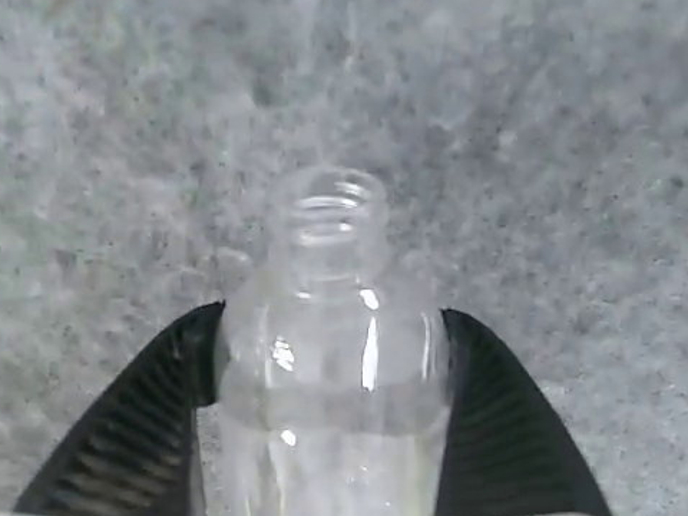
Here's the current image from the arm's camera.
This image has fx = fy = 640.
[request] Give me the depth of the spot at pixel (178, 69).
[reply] 13.1 cm or so.
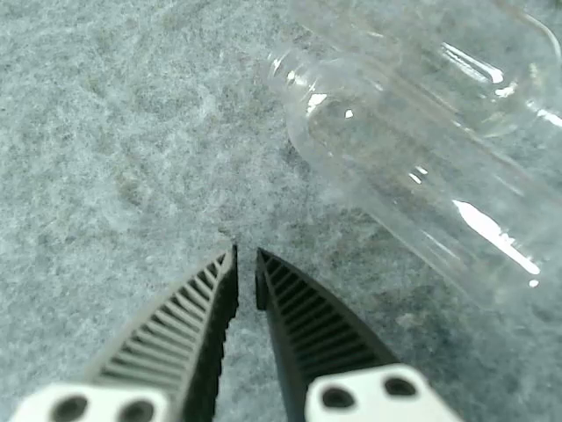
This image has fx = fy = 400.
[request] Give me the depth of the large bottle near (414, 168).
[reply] 14.6 cm or so.
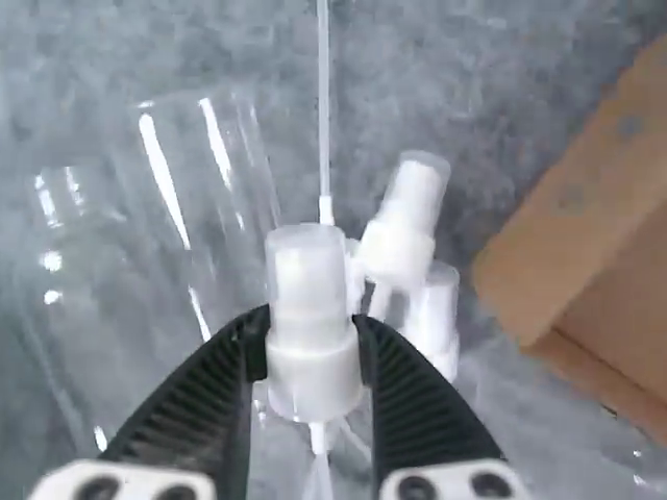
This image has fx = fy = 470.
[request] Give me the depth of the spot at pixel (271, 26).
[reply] 15.2 cm or so.
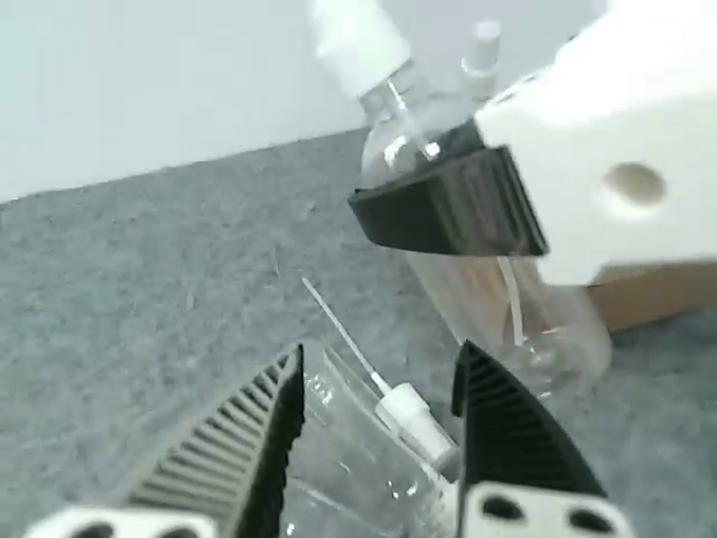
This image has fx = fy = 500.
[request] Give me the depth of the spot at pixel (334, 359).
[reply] 30.2 cm or so.
